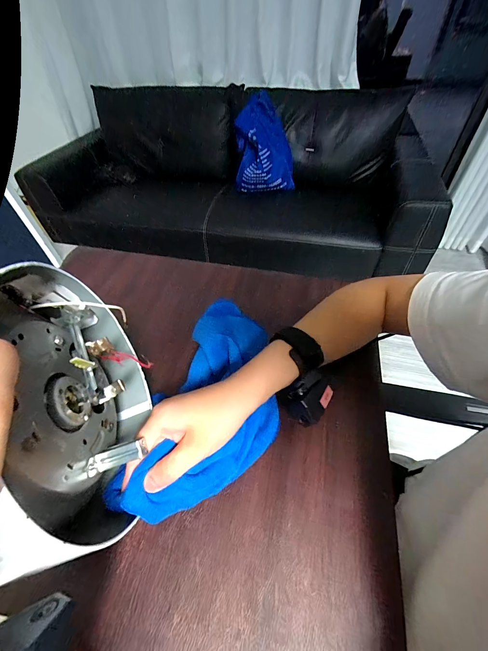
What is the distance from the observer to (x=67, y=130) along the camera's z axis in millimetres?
1677

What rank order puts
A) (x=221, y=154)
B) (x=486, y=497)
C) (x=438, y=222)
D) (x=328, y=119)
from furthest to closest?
1. (x=328, y=119)
2. (x=221, y=154)
3. (x=438, y=222)
4. (x=486, y=497)

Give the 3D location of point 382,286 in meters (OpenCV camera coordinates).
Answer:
(0.167, -0.047, 0.332)

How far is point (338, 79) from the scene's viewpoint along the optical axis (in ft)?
4.126

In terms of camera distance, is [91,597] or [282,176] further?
[282,176]

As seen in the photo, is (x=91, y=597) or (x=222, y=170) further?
(x=222, y=170)

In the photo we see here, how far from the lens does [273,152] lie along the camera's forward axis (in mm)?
1231

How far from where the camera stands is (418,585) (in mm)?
244

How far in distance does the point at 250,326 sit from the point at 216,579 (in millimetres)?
251

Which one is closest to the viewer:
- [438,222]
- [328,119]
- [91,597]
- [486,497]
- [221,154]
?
[486,497]

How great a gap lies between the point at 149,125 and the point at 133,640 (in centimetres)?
174.9

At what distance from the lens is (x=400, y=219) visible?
1.083 metres

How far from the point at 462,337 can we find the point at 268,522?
0.819ft

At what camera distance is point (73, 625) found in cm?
22.5

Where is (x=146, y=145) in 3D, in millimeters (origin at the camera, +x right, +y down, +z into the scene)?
(-544, -1004, 1541)

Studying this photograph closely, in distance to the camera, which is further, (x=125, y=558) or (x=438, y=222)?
(x=438, y=222)

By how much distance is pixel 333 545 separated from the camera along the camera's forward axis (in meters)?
0.259

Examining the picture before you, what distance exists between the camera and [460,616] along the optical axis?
197mm

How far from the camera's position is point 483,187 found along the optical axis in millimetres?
1624

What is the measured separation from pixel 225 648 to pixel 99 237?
1802mm

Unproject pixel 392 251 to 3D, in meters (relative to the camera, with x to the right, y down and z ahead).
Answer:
(0.649, -0.323, 1.206)

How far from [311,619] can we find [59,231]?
6.298ft

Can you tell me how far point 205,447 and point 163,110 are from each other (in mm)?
1531
